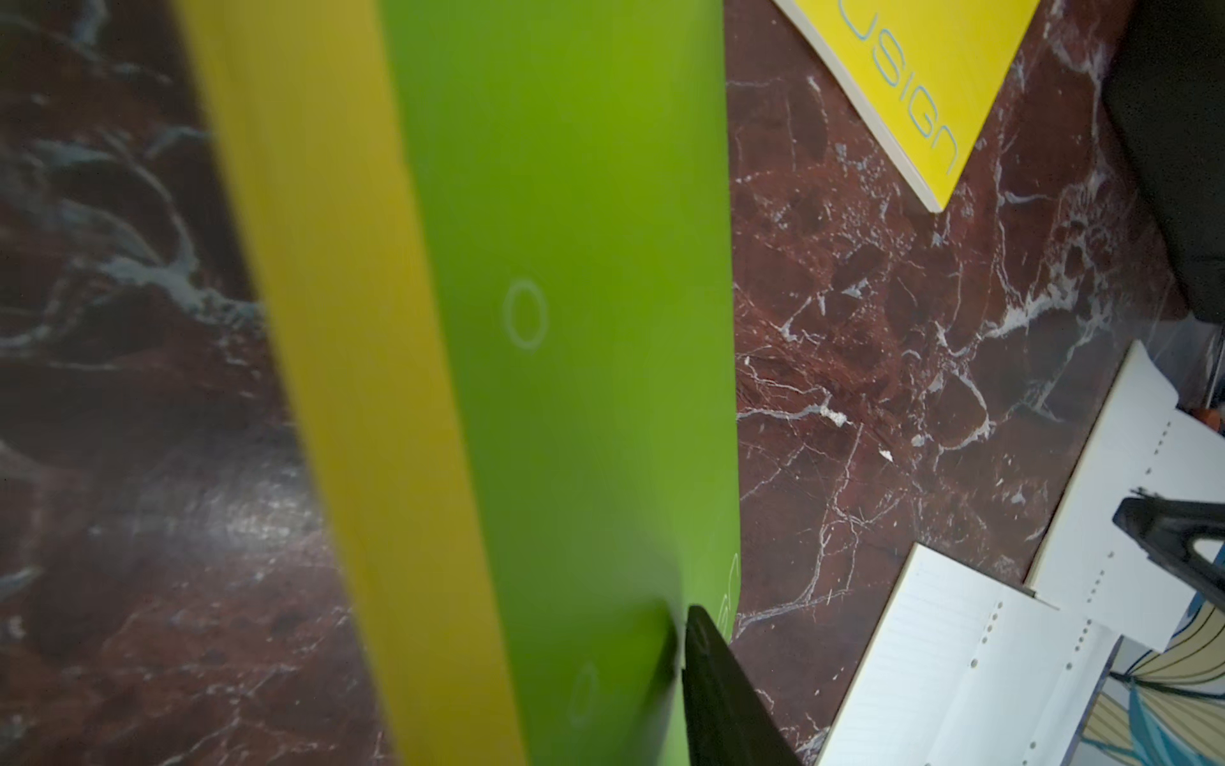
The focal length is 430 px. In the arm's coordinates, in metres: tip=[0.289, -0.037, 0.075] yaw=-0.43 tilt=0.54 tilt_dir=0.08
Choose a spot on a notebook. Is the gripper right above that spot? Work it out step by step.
Notebook: at (916, 59)
Going straight down, the gripper lands at: (529, 504)
Offset right in the picture ≈ 0.165 m
Offset up in the picture ≈ 0.152 m
Picture right, in the arm's axes = (cos(yaw), sin(yaw)) = (cos(-0.43), sin(-0.43)) = (0.909, -0.417)
Picture up, in the arm's axes = (-sin(yaw), cos(yaw)) = (0.417, 0.909)
Move = offset right * picture right + offset up * picture up = 0.165 * (0.909, -0.417) + 0.152 * (0.417, 0.909) = (0.213, 0.069) m
New position = tip + move = (0.289, -0.037) + (0.213, 0.069) = (0.502, 0.032) m
Distance to move = sqrt(0.213^2 + 0.069^2) = 0.224 m
Lined up (within 0.02 m)? 0.224 >= 0.02, so no
